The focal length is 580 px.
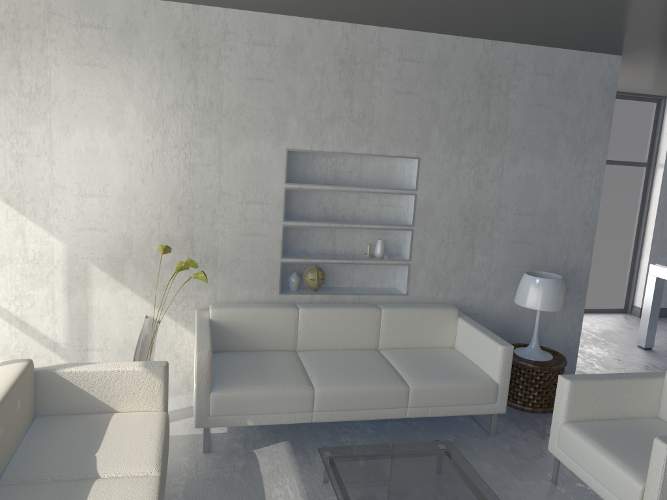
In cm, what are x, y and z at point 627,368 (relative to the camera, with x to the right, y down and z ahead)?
(253, 102, 496)

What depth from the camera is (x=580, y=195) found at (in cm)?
435

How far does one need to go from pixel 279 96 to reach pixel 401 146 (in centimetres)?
89

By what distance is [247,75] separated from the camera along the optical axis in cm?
365

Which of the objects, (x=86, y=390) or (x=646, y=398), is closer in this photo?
(x=86, y=390)

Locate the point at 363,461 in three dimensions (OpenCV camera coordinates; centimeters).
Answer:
(15, 104, 285)

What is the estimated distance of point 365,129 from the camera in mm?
3883

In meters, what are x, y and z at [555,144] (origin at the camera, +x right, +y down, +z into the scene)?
(1.62, -0.77, 4.23)

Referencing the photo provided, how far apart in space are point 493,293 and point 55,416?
3.02 metres

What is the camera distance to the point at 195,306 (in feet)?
12.6

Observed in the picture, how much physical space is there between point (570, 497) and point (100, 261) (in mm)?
3031

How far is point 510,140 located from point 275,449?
264 cm

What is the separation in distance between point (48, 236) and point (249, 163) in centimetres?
132

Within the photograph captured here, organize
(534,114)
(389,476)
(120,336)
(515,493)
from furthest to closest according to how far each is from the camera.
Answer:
(534,114)
(120,336)
(515,493)
(389,476)

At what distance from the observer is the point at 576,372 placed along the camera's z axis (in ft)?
15.7

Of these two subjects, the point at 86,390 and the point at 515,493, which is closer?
the point at 86,390

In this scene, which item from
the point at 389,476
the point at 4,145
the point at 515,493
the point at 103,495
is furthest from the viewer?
the point at 4,145

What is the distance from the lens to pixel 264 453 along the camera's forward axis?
10.6 ft

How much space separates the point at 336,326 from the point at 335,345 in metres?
0.13

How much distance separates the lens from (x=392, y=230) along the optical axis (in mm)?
4055

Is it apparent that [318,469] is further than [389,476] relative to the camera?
Yes

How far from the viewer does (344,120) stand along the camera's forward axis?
384 cm

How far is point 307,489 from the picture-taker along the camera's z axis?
2.91 meters
